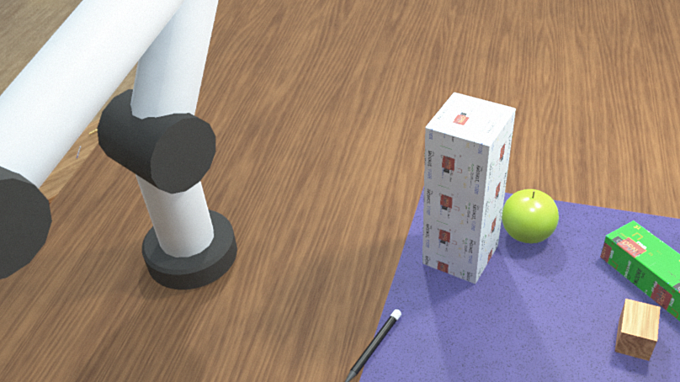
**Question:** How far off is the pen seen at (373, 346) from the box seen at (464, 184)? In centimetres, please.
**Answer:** 19.5

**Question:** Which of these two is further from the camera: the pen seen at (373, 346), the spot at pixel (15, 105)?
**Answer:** pen seen at (373, 346)

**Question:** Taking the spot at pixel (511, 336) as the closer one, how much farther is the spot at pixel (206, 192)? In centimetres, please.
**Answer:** 20.9

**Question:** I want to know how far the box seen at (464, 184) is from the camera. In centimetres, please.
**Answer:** 69.8

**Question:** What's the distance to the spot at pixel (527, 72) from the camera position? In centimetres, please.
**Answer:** 110.7

